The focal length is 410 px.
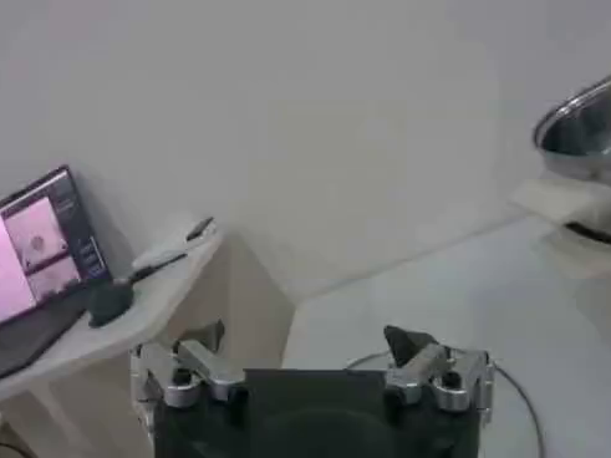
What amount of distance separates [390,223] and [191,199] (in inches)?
15.20

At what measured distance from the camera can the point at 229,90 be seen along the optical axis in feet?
2.347

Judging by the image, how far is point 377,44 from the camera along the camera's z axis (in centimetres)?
65.8

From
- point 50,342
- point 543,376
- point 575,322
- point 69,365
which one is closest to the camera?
point 543,376

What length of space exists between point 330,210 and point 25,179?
2.114 feet

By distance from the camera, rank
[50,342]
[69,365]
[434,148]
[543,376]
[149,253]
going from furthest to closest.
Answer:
[149,253], [434,148], [50,342], [69,365], [543,376]

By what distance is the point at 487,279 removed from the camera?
61.8cm

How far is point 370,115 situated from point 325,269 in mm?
304

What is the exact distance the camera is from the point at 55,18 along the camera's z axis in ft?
2.332

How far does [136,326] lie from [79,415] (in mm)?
701

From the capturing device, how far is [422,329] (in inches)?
23.20

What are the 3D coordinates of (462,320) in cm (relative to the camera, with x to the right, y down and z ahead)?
(21.1, 12.4, 56.5)

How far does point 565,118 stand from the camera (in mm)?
437

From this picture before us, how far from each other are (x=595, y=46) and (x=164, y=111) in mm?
697

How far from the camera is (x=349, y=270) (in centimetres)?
80.9

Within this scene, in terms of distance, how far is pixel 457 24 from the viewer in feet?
2.075

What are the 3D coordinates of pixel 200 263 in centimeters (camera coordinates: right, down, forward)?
(-17.0, 5.5, 65.8)

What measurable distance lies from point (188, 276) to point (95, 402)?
0.620 m

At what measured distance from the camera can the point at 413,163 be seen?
72.0 cm

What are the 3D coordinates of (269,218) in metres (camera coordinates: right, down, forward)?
(-0.071, -0.020, 0.794)

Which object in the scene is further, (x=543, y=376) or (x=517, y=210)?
(x=517, y=210)

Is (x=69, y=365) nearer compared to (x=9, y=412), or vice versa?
(x=69, y=365)

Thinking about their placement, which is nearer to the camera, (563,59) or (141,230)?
(563,59)
